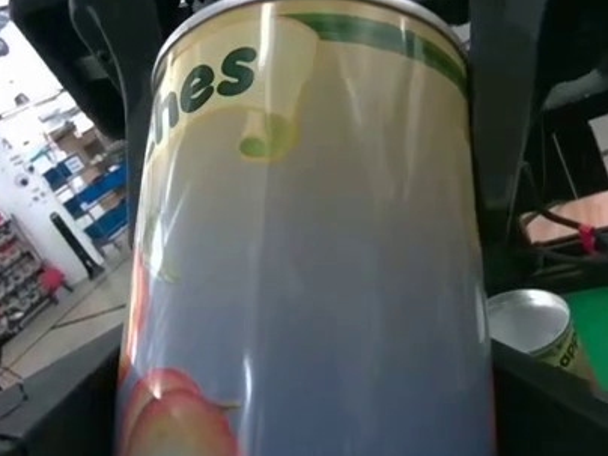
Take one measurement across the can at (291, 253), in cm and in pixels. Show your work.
Actual size ≈ 5.8 cm
Endpoints: (134, 253), (479, 253)
Size in pixels = 479 - 134 = 345 px
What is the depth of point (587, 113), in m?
0.71
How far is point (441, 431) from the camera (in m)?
0.07
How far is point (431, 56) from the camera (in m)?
0.08
